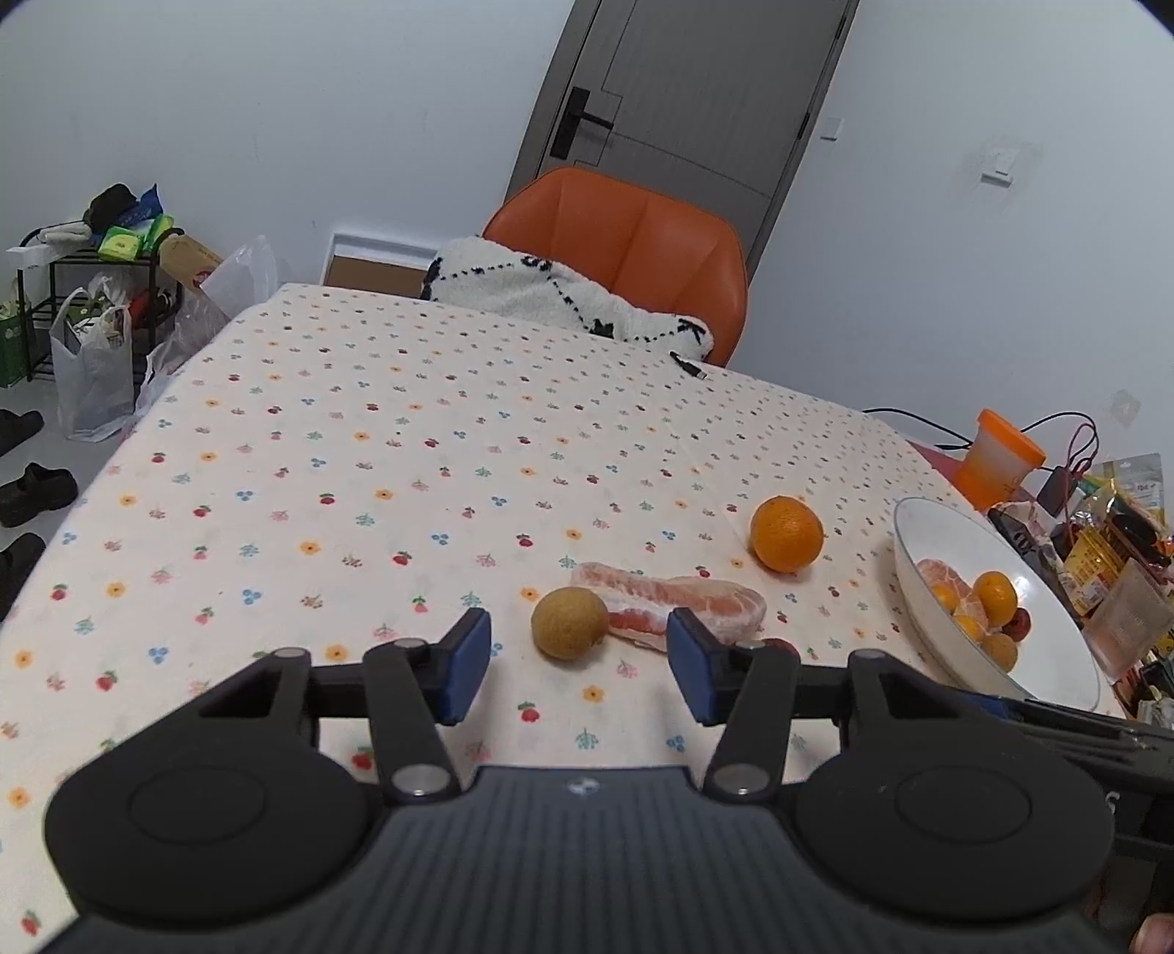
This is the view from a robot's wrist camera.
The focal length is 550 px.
Physically speaking, which is wider, the brown round fruit at [569, 621] or the small yellow-orange round fruit at [784, 528]?
the small yellow-orange round fruit
Getting the white plate at [943, 541] to the brown round fruit at [569, 621] means moving it which way on screen, right or left?
left
On the image's horizontal axis, does the brown round fruit at [569, 621] fall left or right of the small yellow-orange round fruit at [784, 528]?
left
The small yellow-orange round fruit at [784, 528] stays put while the brown round fruit at [569, 621] is moved to it. Is that move closer to the camera or farther from the camera?
farther
If the robot picked up the brown round fruit at [569, 621] and carried it to the white plate at [943, 541], would that object end up farther from the camera or closer to it than where it started?
farther
